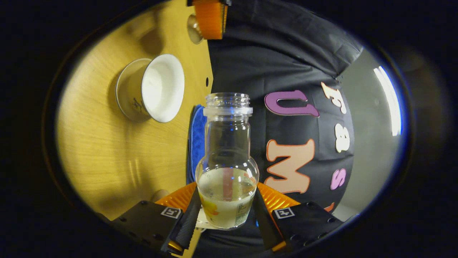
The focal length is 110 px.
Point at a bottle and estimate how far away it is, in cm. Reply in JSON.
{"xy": [226, 169], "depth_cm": 9.2}
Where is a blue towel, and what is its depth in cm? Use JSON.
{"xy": [196, 137], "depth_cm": 35.9}
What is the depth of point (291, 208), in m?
0.06
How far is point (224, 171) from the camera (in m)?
0.09
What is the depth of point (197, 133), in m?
0.37
